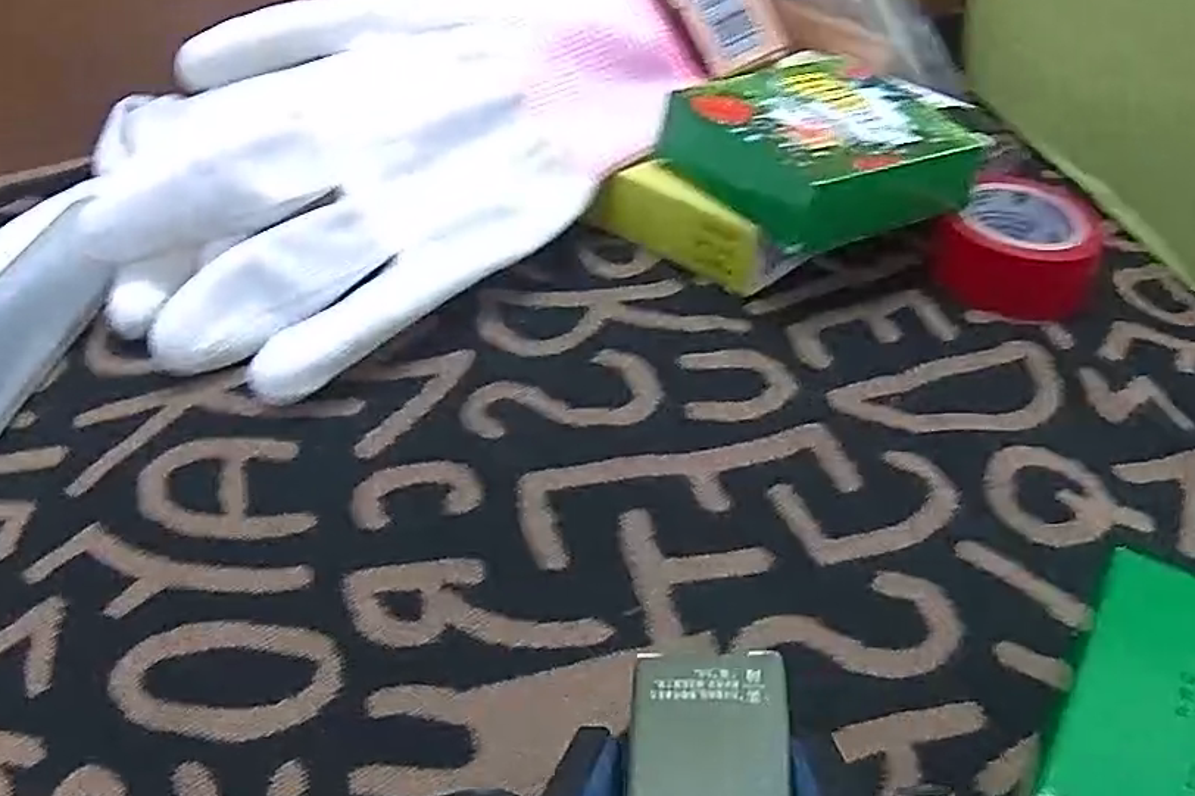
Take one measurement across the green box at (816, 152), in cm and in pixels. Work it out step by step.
Actual span ~ 7.8 cm
Edges: (671, 99), (959, 205)
Span in pixels = sqrt((959 - 671)**2 + (205 - 99)**2) = 307 px
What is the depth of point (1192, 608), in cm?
17.3
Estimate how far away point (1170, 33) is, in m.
0.270
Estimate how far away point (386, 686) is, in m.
0.178
